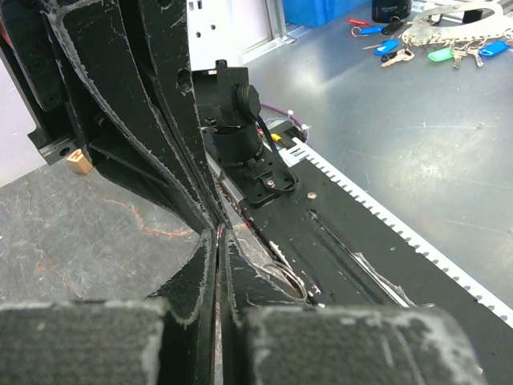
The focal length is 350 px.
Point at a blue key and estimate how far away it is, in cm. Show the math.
Pixel: (497, 47)
Endpoints: (481, 55), (505, 43)
Size in pixels = √((505 − 481)² + (55 − 43)²) = 27 px
Actual size ≈ 4.0 cm
Distance = focal length × actual size / size in pixels = 350 × 4.0 / 27 = 51.9 cm
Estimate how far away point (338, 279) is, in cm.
34.3
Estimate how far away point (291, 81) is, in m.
0.611
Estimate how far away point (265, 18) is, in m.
0.711
